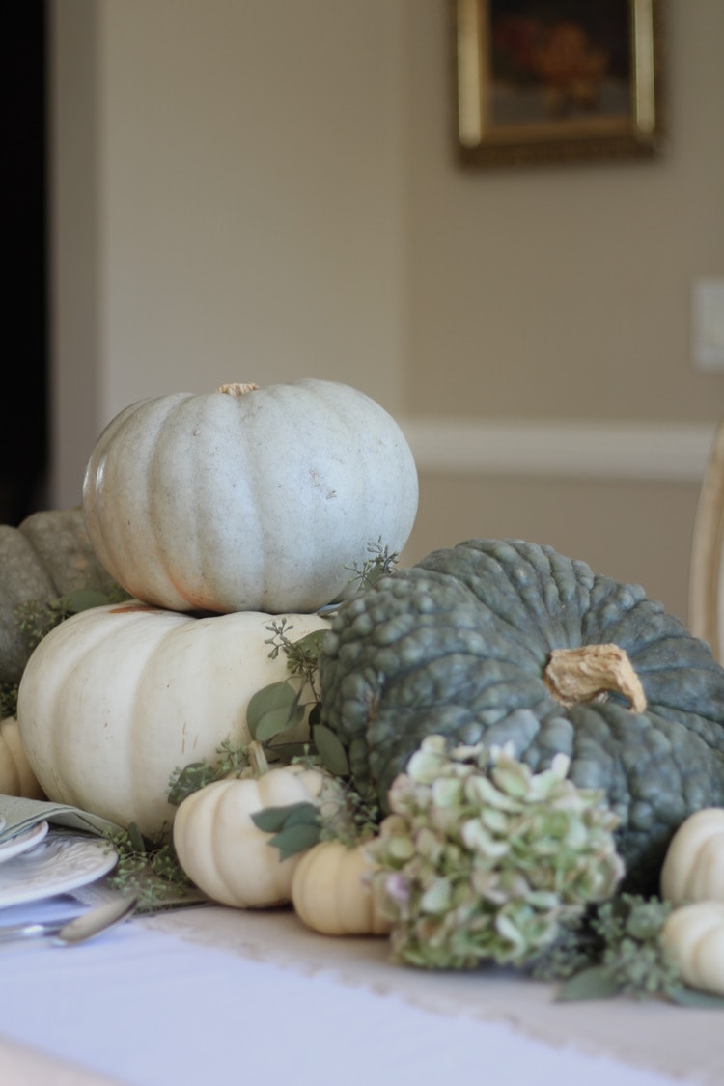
Input: Figure out the length of the white pumpkin near x=249, y=496. In m, please. Round it.
Output: 0.3
Input: 0.35 m: is the dried flower cluster near x=488, y=857 wider than that? Write 1 for yes and 0 for no.
Output: 0
Input: Could you figure out which of the dried flower cluster near x=488, y=857 and the white pumpkin near x=249, y=496 is farther away?
Output: white pumpkin
Input: Quick one: depth of the eucalyptus sprig near x=150, y=870? In m, please. Round it.
Output: 1.5
